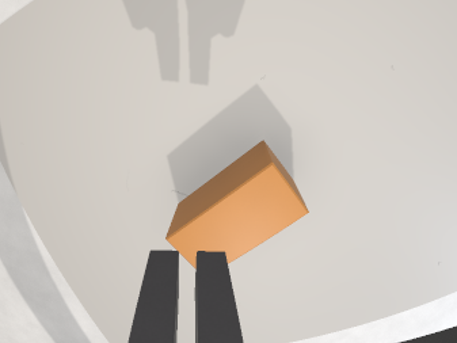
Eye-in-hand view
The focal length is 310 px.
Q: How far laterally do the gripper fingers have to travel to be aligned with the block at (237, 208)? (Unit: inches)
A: 0.9 in right
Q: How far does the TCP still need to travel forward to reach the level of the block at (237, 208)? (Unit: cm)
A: 4.6 cm
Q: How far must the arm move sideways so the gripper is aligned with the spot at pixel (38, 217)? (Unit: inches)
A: 4.7 in left
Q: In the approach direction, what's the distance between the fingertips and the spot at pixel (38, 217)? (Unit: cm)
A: 10.6 cm
